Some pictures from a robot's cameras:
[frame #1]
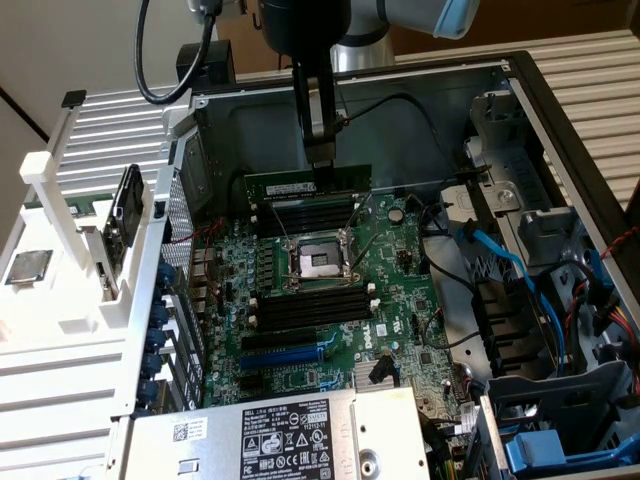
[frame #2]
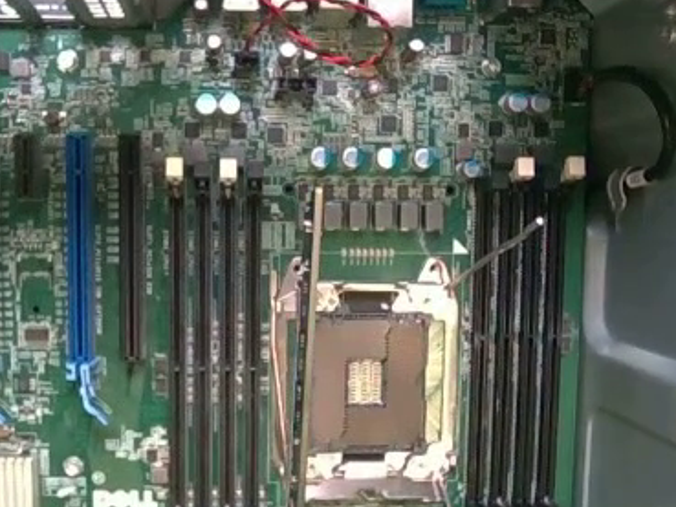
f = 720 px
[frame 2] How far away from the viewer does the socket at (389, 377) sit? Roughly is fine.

Roughly 0.31m.

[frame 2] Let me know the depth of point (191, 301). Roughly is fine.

Maybe 0.29m.

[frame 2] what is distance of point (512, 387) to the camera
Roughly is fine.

Depth: 0.32m.

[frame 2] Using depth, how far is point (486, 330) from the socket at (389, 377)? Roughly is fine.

They're about 0.05m apart.

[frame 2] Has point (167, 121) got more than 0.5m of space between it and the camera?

Nope

